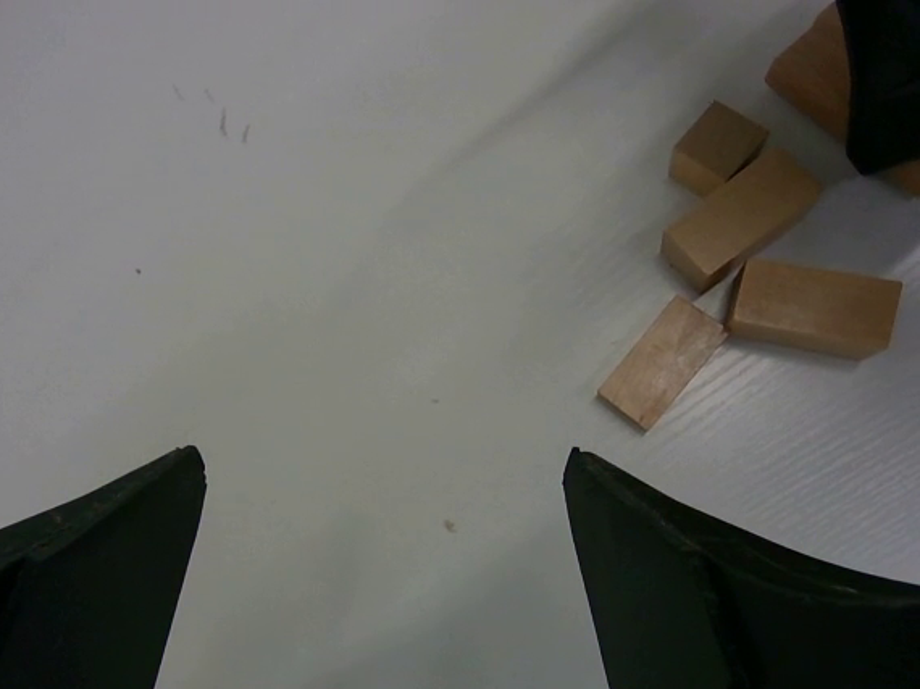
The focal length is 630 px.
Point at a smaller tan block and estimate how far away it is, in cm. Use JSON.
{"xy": [723, 137], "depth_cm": 23.9}
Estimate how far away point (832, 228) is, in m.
0.24
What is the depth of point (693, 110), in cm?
26.7
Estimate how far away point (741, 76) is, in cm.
26.2
